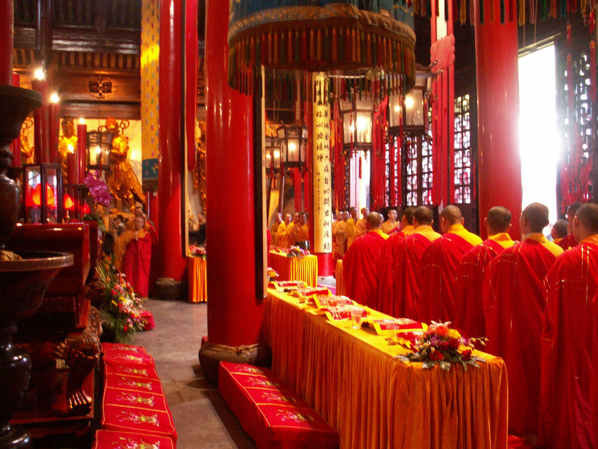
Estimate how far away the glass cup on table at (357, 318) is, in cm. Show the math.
Edges: (356, 307), (356, 329)
Real size: about 12.2 cm
Size in the image = 329 - 307 = 22 px
Focal length: about 560 px
Depth = focal length * real size / size in the image = 560 * 12.2 / 22 = 310.5 cm
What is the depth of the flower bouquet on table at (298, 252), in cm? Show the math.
Edges: (287, 251), (309, 253)
Real size: about 35.6 cm
Size in the image = sqrt((309 - 287)^2 + (253 - 251)^2) = 22 px
Depth = focal length * real size / size in the image = 560 * 35.6 / 22 = 906.2 cm
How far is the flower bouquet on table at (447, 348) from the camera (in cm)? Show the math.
Edges: (400, 354), (483, 361)
Real size: about 35.4 cm
Size in the image = sqrt((483 - 400)^2 + (361 - 354)^2) = 83 px
Depth = focal length * real size / size in the image = 560 * 35.4 / 83 = 238.8 cm
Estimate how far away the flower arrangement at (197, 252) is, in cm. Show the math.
Edges: (189, 252), (206, 252)
Real size: about 25.7 cm
Size in the image = 206 - 189 = 17 px
Depth = focal length * real size / size in the image = 560 * 25.7 / 17 = 846.6 cm
